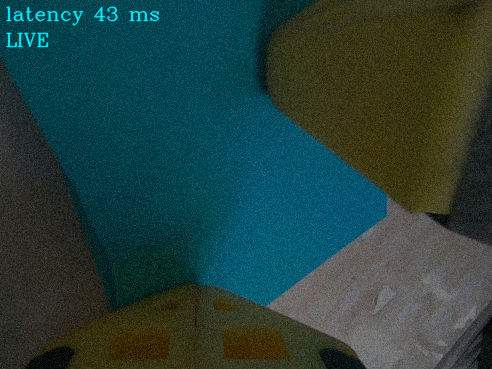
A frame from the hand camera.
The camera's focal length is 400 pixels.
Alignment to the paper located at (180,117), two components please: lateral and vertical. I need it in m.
Left: 0.003 m; up: 0.046 m.
